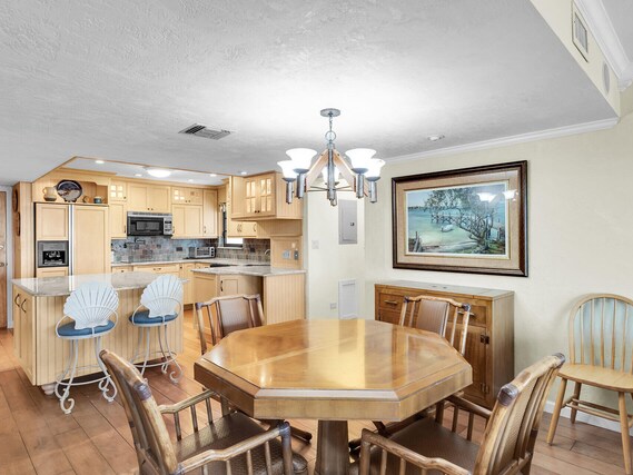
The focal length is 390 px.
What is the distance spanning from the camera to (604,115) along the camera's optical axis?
100 inches

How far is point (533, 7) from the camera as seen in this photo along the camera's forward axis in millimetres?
1309

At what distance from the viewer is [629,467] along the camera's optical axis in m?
2.15

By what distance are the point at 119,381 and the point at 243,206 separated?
4.33 meters

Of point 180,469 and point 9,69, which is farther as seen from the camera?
point 9,69

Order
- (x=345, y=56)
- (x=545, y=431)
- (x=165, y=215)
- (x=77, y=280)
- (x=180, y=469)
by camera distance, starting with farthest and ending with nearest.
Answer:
(x=165, y=215), (x=77, y=280), (x=545, y=431), (x=345, y=56), (x=180, y=469)

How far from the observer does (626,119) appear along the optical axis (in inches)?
101

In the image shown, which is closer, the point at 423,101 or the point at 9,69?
the point at 9,69

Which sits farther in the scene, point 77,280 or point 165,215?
point 165,215

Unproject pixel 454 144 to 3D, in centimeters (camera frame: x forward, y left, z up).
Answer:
(337, -121, 82)

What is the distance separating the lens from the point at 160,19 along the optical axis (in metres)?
1.43

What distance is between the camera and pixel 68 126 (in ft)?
9.23

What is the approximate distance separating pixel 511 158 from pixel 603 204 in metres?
0.76

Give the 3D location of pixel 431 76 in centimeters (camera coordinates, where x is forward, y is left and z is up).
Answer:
(192, -57, 80)

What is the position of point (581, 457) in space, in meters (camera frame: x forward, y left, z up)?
(2.34, -1.62, -1.35)

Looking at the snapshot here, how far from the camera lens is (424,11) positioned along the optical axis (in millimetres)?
1347

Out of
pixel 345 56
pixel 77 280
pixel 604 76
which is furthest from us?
pixel 77 280

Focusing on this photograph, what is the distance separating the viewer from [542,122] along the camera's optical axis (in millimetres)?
2727

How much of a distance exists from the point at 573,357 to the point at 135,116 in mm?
3390

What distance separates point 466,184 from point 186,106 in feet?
7.78

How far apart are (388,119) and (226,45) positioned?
4.41 ft

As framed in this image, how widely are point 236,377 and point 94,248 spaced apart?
206 inches

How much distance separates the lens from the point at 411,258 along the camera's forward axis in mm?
3877
